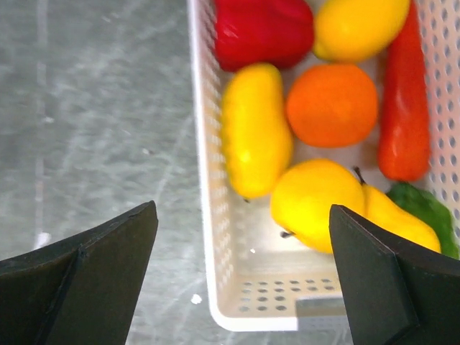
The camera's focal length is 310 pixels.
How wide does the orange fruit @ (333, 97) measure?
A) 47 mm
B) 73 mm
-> B
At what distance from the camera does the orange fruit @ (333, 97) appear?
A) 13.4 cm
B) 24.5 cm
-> B
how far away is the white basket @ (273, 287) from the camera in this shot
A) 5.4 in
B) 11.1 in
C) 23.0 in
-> B
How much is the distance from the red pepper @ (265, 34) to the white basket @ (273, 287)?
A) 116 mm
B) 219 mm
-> B
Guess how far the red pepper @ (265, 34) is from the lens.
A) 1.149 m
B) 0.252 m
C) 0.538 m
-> B
